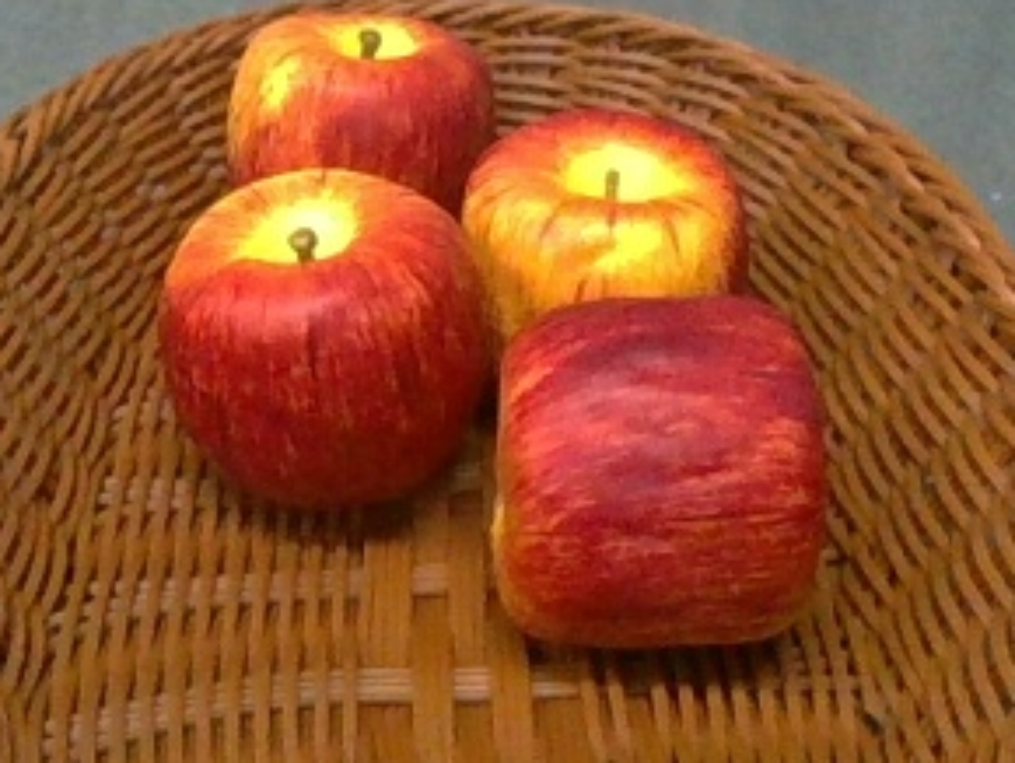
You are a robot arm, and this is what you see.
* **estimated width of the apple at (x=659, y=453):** 6 cm.
